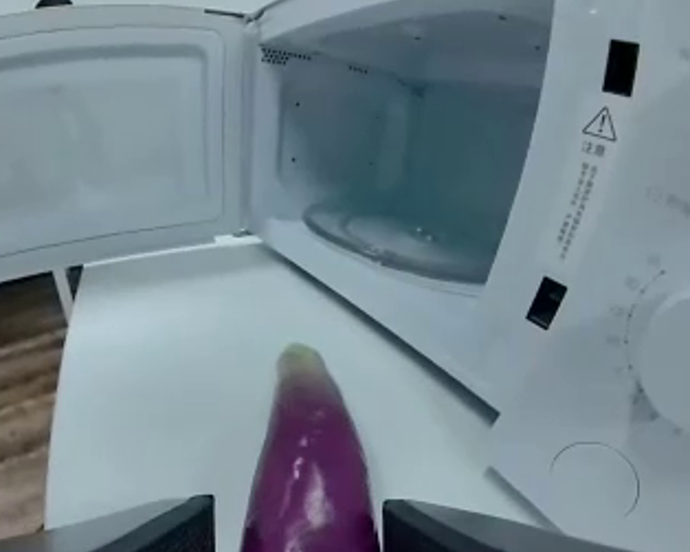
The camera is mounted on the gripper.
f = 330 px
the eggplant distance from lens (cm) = 7.0
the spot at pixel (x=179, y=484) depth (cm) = 12.0
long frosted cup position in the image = No long frosted cup in view
